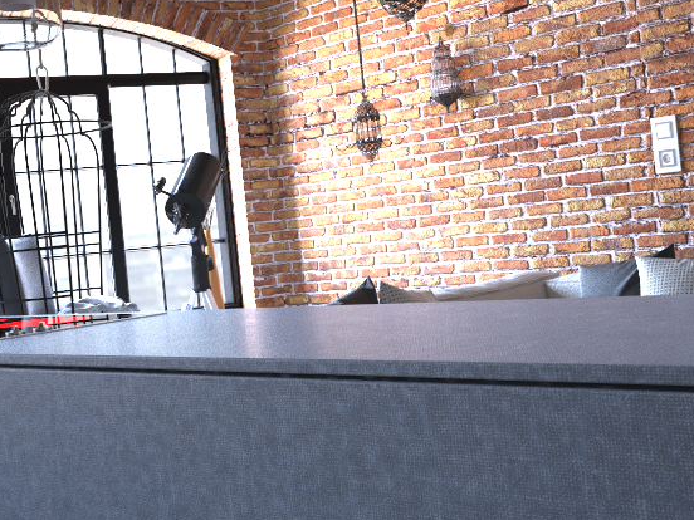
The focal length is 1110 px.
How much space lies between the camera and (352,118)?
6.03 meters

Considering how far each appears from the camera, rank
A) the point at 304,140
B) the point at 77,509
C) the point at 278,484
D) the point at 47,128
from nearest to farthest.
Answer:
the point at 278,484, the point at 77,509, the point at 304,140, the point at 47,128

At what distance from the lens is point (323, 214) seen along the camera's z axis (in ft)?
22.0

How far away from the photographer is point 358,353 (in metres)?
1.30

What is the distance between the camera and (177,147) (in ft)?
144

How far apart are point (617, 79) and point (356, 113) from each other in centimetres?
143

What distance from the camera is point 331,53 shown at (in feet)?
21.4

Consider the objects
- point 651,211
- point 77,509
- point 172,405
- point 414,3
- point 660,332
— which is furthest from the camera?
point 414,3

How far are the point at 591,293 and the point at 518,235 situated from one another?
0.90 m

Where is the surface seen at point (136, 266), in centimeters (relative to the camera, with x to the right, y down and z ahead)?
(-829, 27, 4375)

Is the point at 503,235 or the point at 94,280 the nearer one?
the point at 503,235

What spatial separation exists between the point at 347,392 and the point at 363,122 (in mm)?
4781

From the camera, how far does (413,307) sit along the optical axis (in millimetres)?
1892

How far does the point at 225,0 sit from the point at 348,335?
5.62 metres

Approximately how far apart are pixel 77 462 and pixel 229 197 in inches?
213

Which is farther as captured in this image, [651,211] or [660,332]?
[651,211]

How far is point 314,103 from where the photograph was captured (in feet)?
21.9

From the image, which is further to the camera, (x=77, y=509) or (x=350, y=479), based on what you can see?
(x=77, y=509)

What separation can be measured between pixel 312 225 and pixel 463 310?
5.08m

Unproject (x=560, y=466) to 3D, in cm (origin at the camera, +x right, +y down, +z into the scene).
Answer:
(20, 19, 107)

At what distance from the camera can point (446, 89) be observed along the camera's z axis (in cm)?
580

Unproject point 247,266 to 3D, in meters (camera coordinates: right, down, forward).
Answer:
(-0.62, 0.04, 6.94)

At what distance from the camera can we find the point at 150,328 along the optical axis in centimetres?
202
